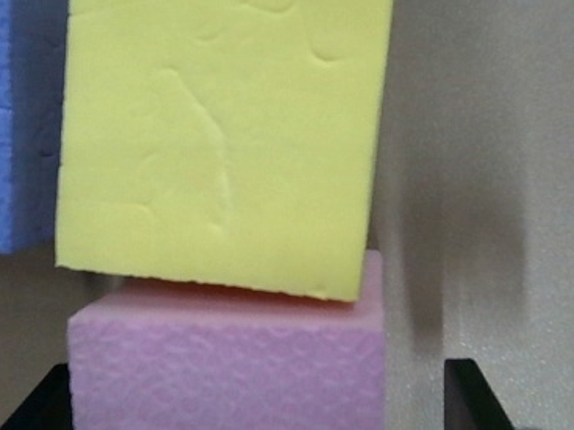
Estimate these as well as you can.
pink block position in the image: (224, 404)
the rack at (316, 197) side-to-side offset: Rack not found
